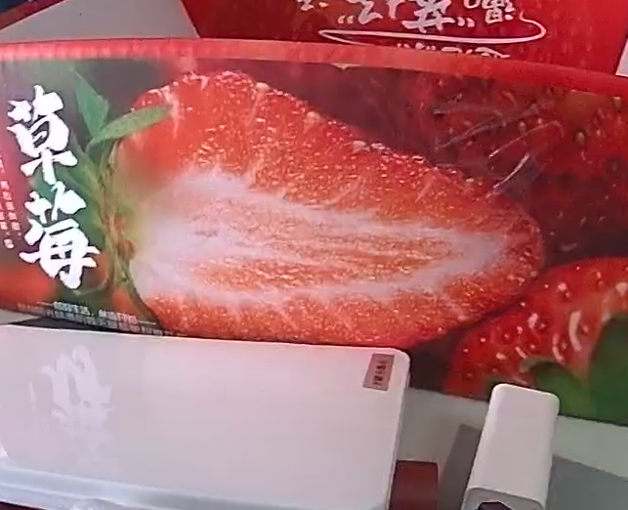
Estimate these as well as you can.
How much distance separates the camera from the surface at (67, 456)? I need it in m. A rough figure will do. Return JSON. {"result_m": 0.19}
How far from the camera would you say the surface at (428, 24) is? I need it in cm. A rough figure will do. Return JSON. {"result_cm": 41}
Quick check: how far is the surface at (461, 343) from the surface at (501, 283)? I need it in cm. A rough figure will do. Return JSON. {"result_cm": 3}
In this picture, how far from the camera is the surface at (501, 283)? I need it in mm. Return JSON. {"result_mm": 236}
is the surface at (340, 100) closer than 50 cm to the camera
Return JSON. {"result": true}
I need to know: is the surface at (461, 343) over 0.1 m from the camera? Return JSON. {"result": true}
